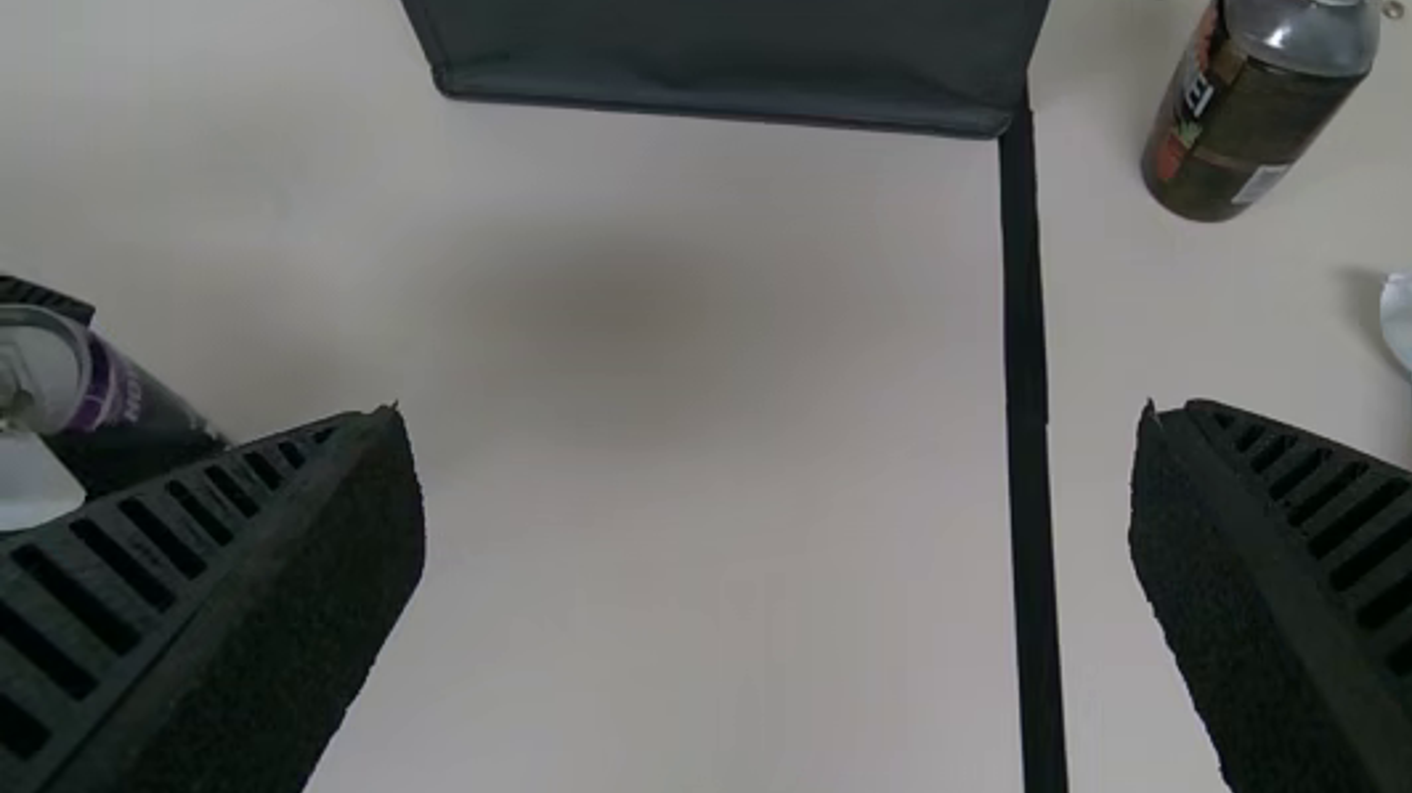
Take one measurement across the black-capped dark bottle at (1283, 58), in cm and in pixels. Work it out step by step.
Real size: about 6.8 cm
Edges: (1203, 16), (1349, 92)
Apparent size = sqrt((1349 - 1203)^2 + (92 - 16)^2) = 165 px
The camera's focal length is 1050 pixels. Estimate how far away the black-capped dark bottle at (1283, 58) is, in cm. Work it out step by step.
Distance = focal length * real size / apparent size = 1050 * 6.8 / 165 = 43.3 cm
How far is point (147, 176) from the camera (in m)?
0.496
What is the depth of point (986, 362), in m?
0.485
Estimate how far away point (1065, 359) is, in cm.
48.9
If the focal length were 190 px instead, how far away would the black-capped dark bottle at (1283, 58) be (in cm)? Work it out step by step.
Distance = focal length * real size / apparent size = 190 * 6.8 / 165 = 7.8 cm
